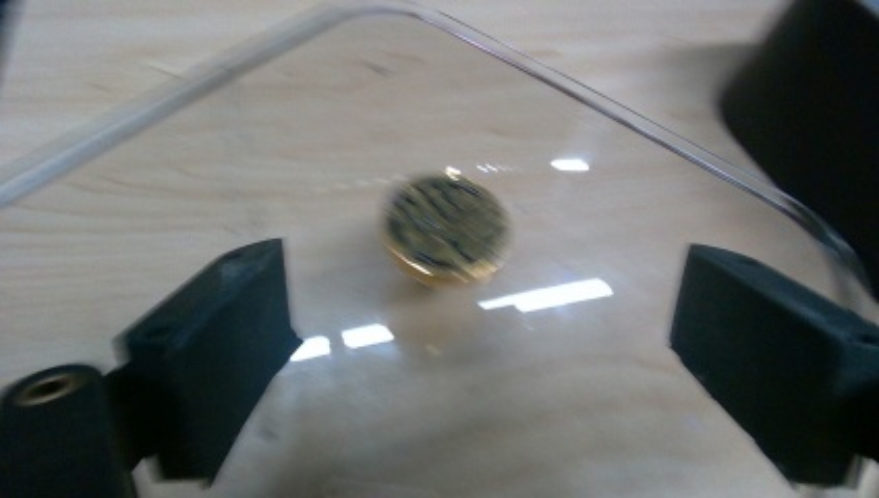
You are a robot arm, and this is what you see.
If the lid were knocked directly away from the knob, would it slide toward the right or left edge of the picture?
right
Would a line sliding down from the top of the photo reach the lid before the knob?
no
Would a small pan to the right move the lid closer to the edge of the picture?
no
